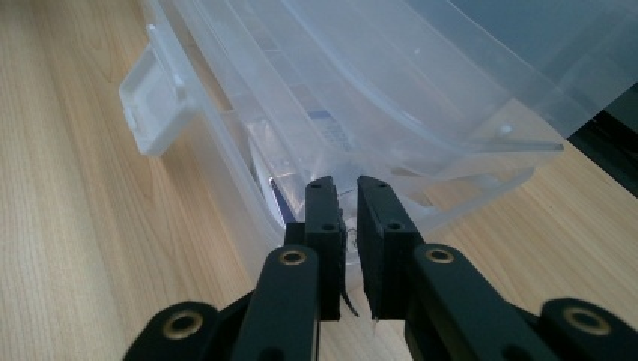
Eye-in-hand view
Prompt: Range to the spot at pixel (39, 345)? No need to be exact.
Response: Its depth is about 18 centimetres.

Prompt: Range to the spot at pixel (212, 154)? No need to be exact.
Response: Its depth is about 28 centimetres.

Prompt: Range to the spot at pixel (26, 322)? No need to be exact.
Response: Its depth is about 18 centimetres.

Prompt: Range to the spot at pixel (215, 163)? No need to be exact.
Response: Its depth is about 27 centimetres.

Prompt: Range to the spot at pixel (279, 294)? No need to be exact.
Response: Its depth is about 6 centimetres.

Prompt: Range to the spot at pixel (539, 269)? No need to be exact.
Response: Its depth is about 28 centimetres.

